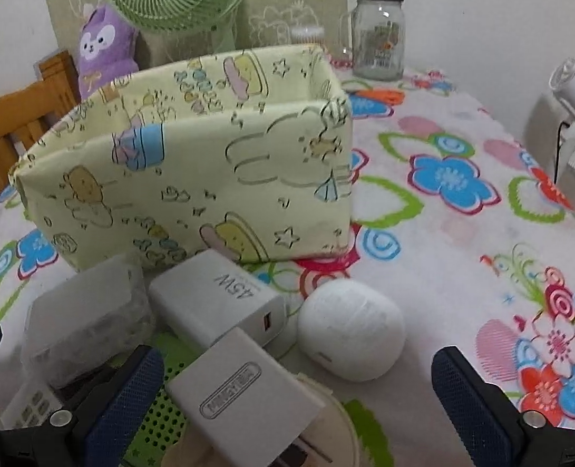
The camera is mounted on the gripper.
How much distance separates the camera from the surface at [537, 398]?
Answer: 11.4 centimeters.
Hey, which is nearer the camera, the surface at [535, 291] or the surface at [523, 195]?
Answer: I'd say the surface at [535, 291].
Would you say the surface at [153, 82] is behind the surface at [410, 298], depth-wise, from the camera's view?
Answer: Yes
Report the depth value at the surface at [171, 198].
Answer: It's roughly 16.0 centimeters from the lens.
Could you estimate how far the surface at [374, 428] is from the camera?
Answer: Somewhere near 12.3 centimeters.
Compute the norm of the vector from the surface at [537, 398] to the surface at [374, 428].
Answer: Around 9.1 centimeters, point to point.
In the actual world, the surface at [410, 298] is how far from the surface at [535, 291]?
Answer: Approximately 8.9 centimeters.
